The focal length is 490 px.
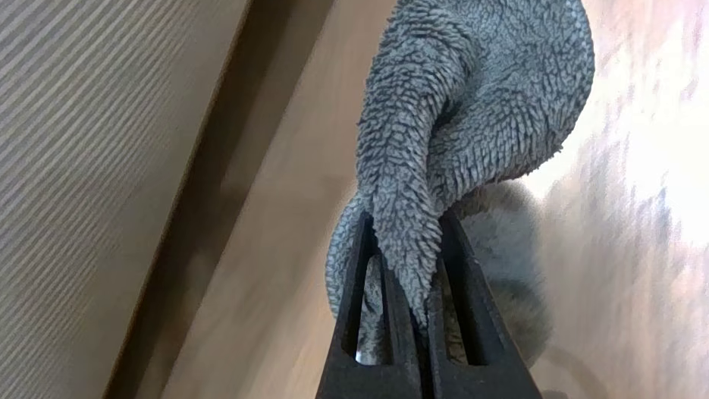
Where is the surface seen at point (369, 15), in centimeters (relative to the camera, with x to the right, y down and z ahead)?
(0.8, -9.4, 25.8)

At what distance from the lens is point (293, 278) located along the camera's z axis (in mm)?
257

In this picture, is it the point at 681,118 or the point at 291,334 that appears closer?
the point at 681,118

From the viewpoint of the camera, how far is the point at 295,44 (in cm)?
27.4

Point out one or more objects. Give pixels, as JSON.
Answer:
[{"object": "cloth", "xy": [478, 99]}]

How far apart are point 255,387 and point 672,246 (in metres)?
0.210

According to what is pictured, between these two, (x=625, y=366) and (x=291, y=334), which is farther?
(x=291, y=334)

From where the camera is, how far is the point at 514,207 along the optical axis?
8.51 inches

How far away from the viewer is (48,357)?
221 mm

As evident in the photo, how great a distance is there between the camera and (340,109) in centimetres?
25.8

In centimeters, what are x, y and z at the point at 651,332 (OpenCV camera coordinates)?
(12.0, 5.4, 18.9)

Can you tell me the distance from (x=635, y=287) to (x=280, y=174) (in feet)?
0.586

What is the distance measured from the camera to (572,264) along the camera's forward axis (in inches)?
8.05

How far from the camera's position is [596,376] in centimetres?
19.5

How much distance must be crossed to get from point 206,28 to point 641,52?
18.5 cm

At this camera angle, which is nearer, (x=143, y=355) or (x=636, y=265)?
(x=636, y=265)

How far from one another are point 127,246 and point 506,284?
0.177 meters

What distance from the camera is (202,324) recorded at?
10.89 inches
